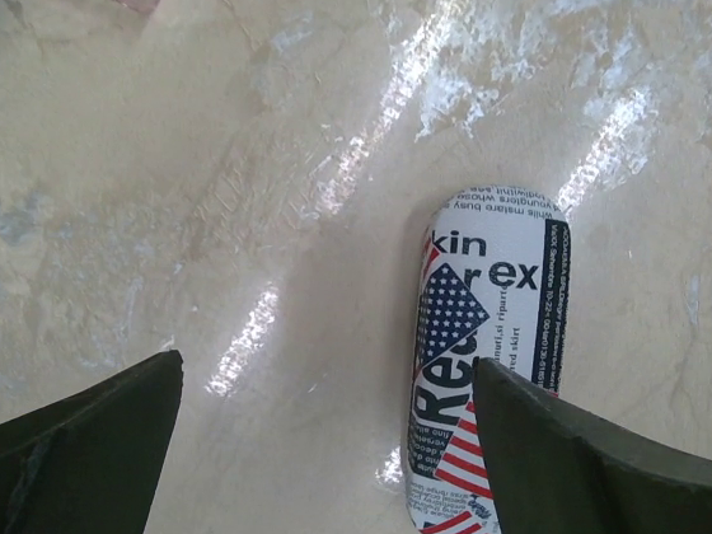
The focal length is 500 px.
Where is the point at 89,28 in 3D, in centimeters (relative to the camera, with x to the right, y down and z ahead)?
(-12.6, -11.3, 23.5)

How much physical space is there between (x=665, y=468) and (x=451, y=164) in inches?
7.08

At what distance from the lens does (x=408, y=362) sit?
238 mm

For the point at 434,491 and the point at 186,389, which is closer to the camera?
the point at 434,491

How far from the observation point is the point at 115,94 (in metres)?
0.24

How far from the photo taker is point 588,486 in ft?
0.25

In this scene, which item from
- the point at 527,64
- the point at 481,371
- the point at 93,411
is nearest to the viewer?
the point at 93,411

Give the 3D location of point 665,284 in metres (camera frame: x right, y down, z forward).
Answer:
(0.146, 0.008, 0.232)

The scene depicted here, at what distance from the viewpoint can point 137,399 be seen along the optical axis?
0.12m

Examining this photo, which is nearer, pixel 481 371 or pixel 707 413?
pixel 481 371

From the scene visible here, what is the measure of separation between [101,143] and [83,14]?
6.0 cm

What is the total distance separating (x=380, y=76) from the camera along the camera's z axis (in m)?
0.23

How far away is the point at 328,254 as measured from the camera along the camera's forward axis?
237 mm

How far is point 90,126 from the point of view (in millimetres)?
238

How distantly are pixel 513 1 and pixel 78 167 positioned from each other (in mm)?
219

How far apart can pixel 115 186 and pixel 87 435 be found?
17.5 centimetres

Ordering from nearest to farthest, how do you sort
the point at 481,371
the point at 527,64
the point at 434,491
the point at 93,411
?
the point at 93,411, the point at 481,371, the point at 434,491, the point at 527,64

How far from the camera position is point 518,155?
0.23 m

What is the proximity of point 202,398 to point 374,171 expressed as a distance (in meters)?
0.14

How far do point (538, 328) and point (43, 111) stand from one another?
248mm

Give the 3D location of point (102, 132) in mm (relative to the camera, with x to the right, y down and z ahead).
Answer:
(-122, -64, 238)

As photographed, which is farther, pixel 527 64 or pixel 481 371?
pixel 527 64

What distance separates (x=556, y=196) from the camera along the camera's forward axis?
232mm
